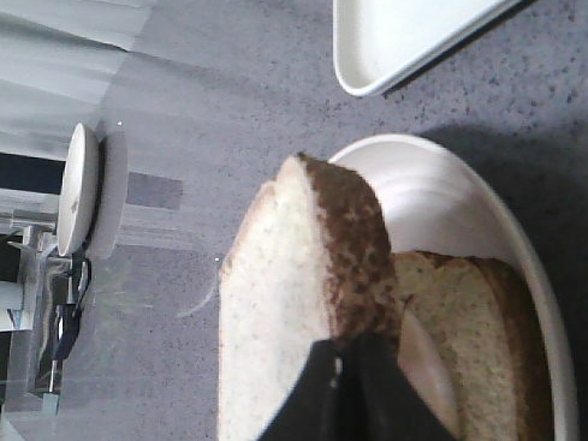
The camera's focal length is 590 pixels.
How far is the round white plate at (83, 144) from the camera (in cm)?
92.4
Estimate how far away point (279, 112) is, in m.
0.367
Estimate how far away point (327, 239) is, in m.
0.119
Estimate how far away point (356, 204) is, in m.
0.126
